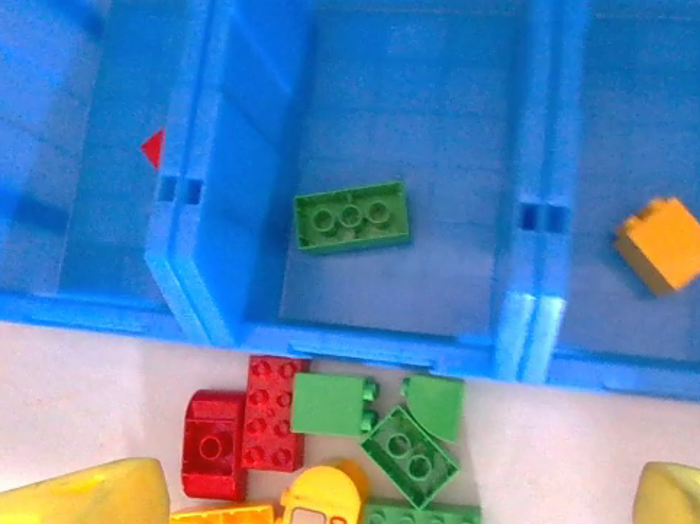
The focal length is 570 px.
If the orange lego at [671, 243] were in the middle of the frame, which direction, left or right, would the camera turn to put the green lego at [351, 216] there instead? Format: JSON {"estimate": "left"}
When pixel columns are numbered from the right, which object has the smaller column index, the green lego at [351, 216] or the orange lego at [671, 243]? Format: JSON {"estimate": "the orange lego"}
